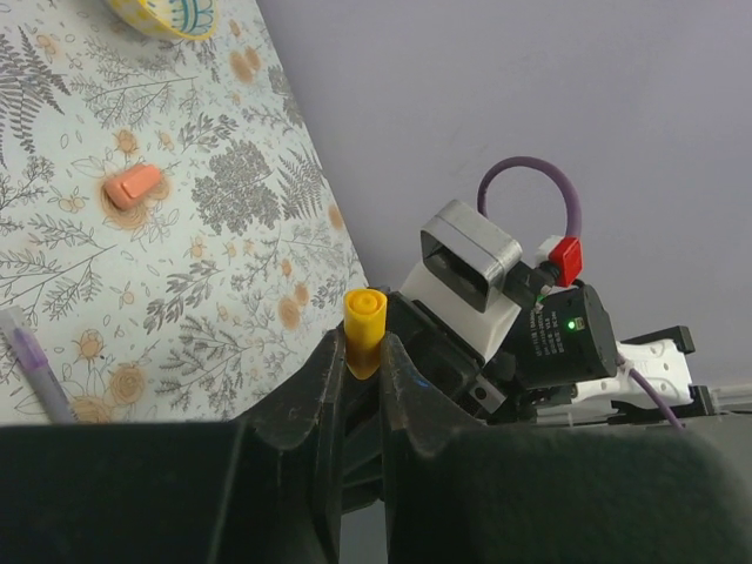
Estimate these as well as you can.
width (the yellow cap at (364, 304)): 1.1 centimetres
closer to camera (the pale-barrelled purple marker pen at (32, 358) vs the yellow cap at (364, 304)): the yellow cap
